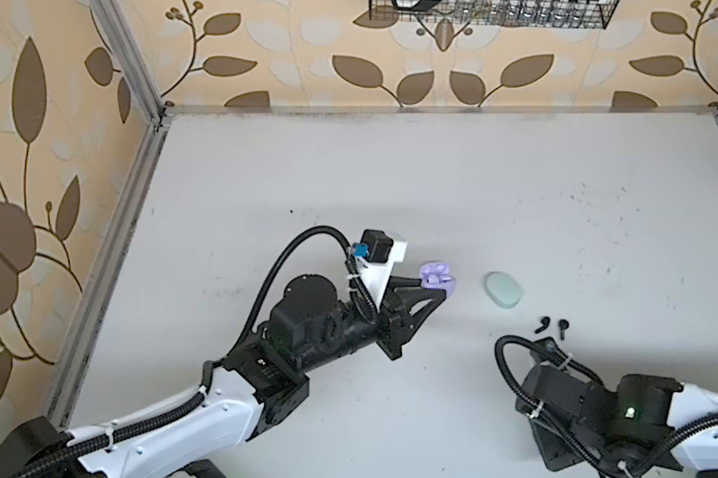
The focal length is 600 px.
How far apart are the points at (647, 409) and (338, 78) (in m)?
0.832
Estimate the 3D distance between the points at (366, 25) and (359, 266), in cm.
56.3
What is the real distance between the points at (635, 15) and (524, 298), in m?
0.546
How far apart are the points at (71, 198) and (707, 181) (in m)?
1.112
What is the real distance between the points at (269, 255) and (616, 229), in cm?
62.2
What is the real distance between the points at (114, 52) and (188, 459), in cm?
83.5
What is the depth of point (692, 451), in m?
0.533
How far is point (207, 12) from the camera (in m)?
1.095
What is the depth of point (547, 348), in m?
0.755
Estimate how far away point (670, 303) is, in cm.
95.6
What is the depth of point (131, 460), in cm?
47.1
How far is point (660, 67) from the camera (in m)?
1.178
